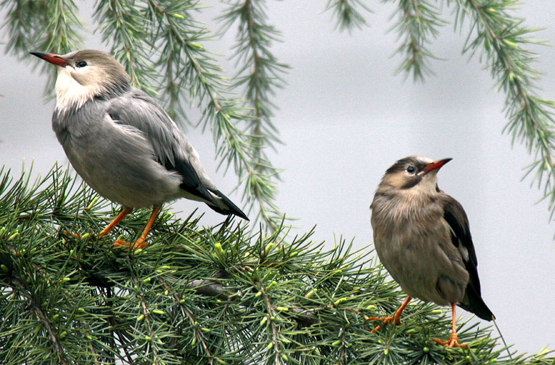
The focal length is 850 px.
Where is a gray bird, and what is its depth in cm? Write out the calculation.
Location: (125, 140)
Edges: (45, 53), (247, 219)
Size in the image = √((247 - 45)² + (219 - 53)²) = 261 px
True size ≈ 22.6 cm
Distance = focal length · true size / size in the image = 850 · 22.6 / 261 = 73.6 cm
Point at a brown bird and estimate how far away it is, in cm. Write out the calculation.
Location: (425, 241)
Edges: (394, 163), (460, 344)
Size in the image = √((460 - 394)² + (344 - 163)²) = 193 px
True size ≈ 15.3 cm
Distance = focal length · true size / size in the image = 850 · 15.3 / 193 = 67.4 cm
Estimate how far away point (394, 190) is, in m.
0.706
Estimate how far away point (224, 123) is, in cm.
72.4
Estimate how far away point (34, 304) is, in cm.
53.9
